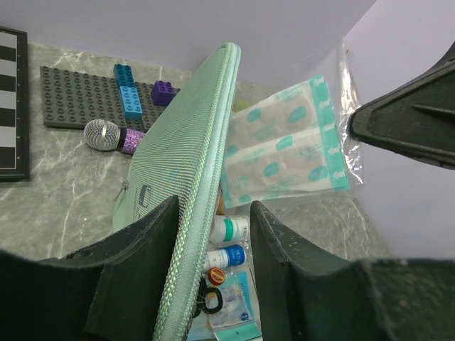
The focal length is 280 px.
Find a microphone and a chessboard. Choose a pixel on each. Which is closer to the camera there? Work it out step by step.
Microphone: at (103, 135), depth ~ 43.5 cm
Chessboard: at (15, 158), depth ~ 37.2 cm
Comparison: 37.2 < 43.5
Closer: chessboard
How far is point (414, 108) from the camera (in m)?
0.149
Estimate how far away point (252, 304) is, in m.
0.430
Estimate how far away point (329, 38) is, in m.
0.825
